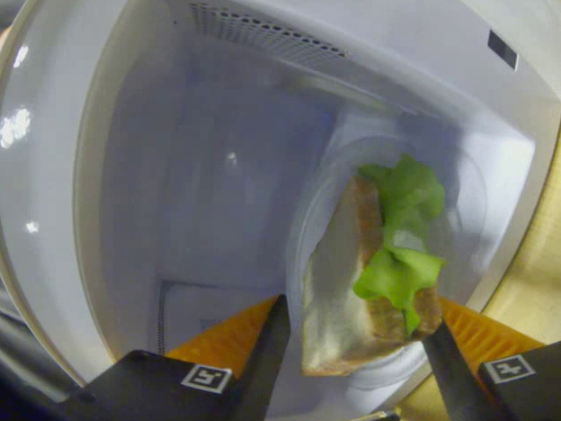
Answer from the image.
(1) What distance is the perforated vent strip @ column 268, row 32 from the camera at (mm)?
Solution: 84 mm from the camera.
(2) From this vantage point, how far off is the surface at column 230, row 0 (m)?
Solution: It's roughly 0.058 m from the lens.
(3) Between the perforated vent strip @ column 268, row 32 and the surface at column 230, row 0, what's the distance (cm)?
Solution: Estimated: 2.8 cm.
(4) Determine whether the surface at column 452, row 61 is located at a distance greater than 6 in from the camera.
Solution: no
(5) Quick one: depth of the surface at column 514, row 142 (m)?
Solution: Maybe 0.110 m.
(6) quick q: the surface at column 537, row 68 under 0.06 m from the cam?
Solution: no
